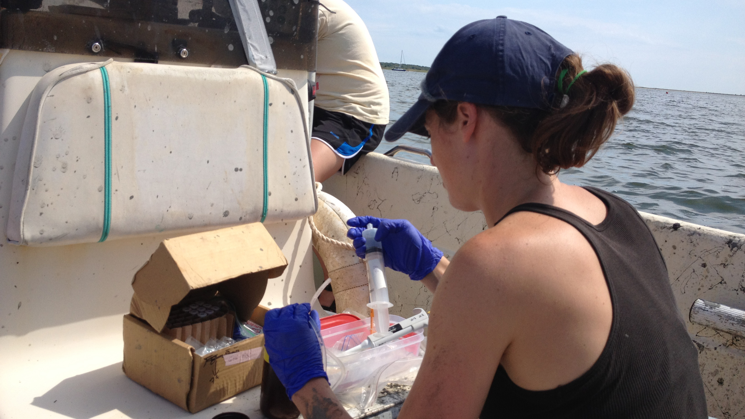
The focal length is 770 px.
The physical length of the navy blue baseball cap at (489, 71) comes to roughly 0.30 m.
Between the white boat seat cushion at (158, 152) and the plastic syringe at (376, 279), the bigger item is the white boat seat cushion.
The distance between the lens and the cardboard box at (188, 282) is 1.33 m.
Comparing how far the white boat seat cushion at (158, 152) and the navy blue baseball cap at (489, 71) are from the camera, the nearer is the navy blue baseball cap.
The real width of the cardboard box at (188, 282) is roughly 0.26 m.
